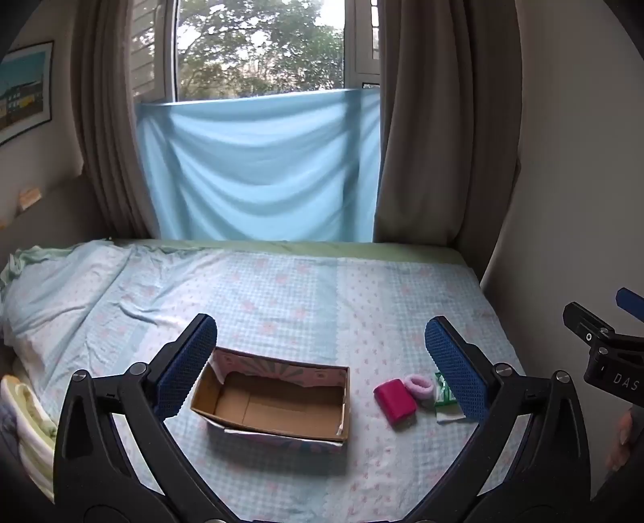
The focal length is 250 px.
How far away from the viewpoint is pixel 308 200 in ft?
3.894

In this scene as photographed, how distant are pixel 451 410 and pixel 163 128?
1.599 meters

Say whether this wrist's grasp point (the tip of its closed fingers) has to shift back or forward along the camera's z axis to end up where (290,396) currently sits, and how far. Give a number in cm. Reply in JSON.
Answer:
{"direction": "forward", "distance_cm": 37.3}

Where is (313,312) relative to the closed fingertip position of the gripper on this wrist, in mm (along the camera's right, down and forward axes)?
(-30, 167, 602)

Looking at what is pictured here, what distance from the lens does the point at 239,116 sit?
97.5cm

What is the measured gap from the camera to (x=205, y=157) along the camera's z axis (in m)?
1.077

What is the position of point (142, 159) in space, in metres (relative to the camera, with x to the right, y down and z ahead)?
(-1.015, -0.486, 1.056)

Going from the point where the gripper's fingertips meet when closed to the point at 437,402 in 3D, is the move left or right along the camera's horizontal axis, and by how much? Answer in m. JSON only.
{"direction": "right", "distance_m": 0.263}

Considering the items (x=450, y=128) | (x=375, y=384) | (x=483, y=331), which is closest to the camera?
(x=375, y=384)

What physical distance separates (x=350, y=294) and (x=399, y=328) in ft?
0.652

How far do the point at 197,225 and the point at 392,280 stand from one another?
1.093 m

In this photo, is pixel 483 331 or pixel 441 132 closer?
pixel 483 331

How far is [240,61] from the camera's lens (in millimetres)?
845

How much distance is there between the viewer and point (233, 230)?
51.01 inches

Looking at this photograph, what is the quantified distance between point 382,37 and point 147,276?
4.253ft

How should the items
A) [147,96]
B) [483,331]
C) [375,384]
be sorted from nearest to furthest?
1. [375,384]
2. [483,331]
3. [147,96]

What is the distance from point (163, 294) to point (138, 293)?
13.3cm

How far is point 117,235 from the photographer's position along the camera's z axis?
3.592 ft

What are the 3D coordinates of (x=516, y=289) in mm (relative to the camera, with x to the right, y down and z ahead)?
(758, 171, 749)

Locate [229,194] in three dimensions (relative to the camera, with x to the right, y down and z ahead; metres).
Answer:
(-0.481, -0.259, 1.184)

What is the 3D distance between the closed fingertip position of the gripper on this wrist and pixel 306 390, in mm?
497

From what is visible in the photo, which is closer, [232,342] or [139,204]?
[232,342]

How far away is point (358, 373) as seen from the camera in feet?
1.829

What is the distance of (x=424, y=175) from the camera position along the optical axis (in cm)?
84.6

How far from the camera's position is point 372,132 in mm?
993

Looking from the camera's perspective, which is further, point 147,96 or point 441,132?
point 147,96

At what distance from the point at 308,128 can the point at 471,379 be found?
3.585ft
